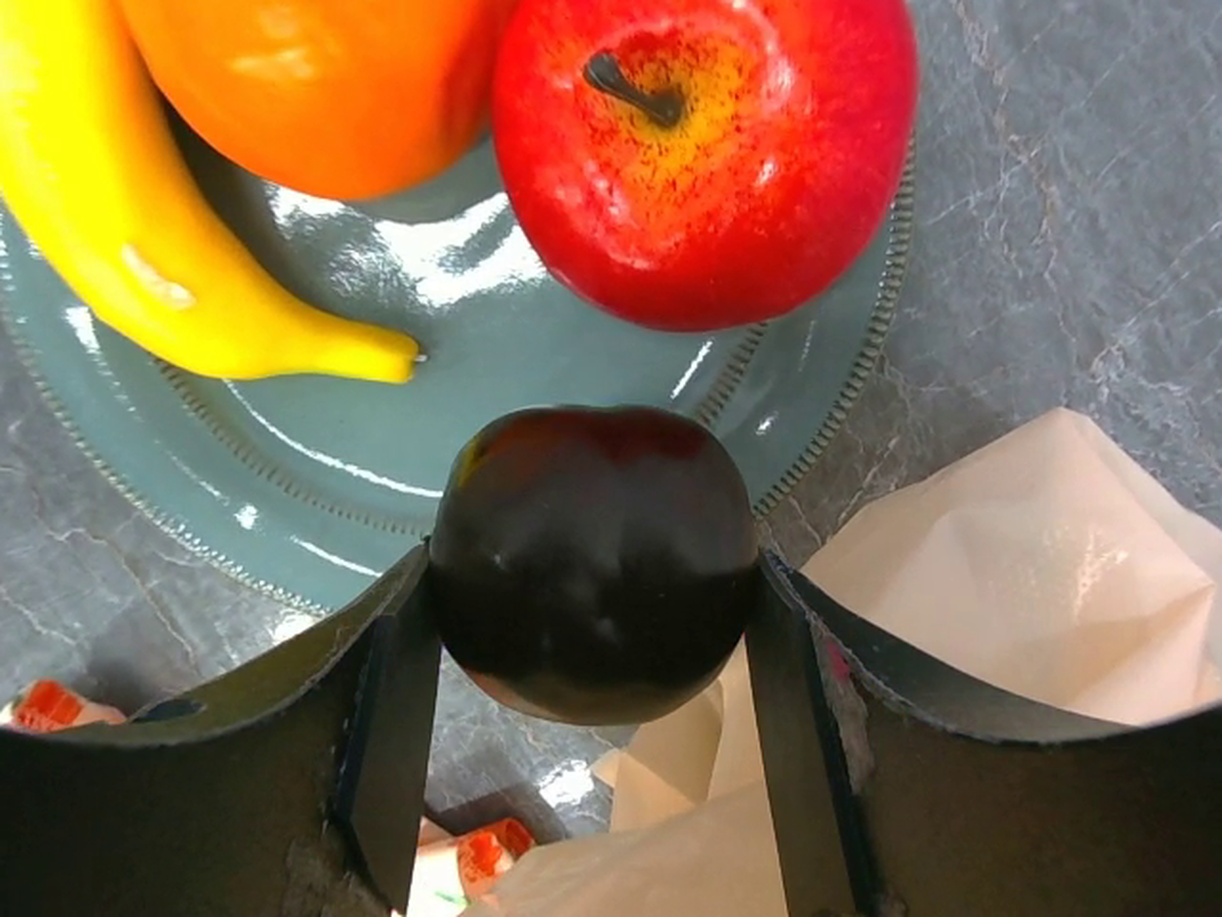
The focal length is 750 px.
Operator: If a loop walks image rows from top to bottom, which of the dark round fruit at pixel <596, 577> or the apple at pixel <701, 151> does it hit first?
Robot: the apple
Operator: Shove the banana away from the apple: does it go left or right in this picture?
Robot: left
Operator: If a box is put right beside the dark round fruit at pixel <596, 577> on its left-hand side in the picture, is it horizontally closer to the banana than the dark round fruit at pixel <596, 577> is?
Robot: yes
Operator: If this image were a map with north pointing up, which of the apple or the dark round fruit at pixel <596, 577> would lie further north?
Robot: the apple
